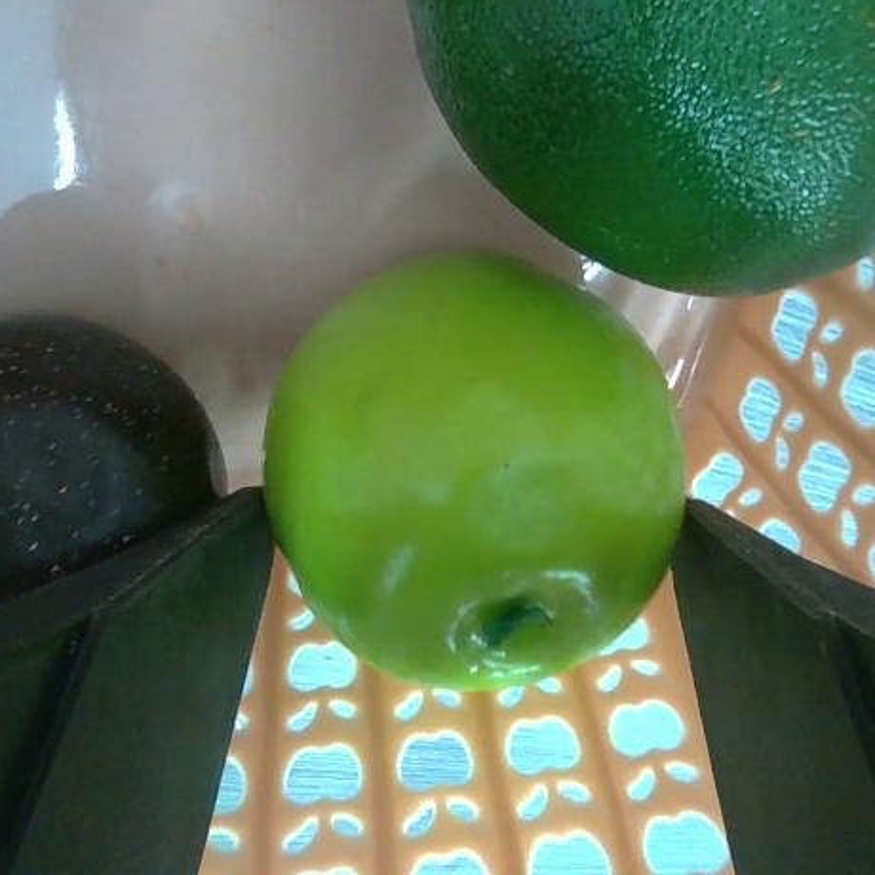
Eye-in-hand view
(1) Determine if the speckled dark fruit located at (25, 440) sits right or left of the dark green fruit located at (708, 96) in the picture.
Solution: left
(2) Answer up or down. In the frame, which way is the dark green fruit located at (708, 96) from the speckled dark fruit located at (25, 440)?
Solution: up
